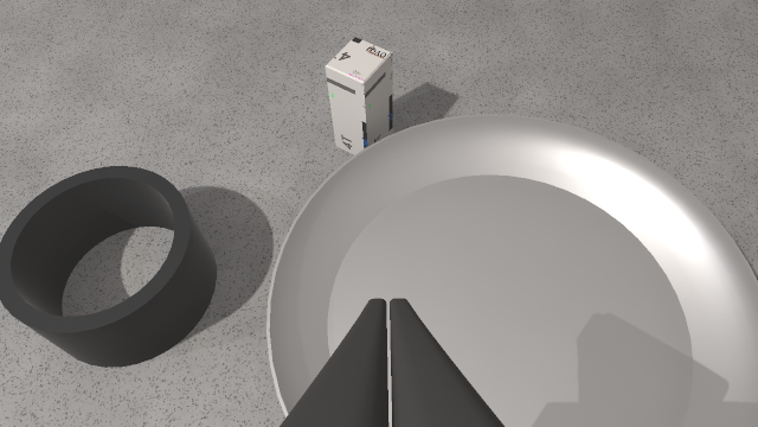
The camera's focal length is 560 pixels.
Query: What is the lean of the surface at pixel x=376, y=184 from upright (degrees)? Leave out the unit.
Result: 55
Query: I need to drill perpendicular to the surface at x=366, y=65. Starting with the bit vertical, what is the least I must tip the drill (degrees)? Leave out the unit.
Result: 0
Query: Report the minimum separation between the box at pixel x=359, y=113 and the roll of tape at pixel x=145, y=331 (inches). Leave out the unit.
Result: 3.9
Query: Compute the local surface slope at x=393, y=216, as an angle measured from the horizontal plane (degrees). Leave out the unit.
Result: 0
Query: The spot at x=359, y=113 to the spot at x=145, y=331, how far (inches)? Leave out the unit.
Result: 6.2
